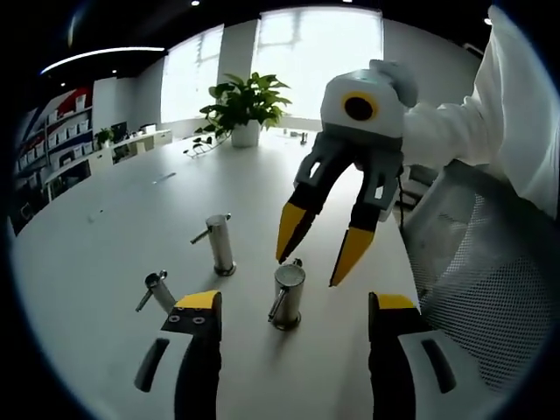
As for pixel [146, 252] and pixel [264, 120], the farther away is pixel [264, 120].
Along the optical axis, pixel [253, 241] is offset behind pixel [292, 363] by 12.9 centimeters.
Pixel [182, 95] sits 259.5 centimeters from the camera.
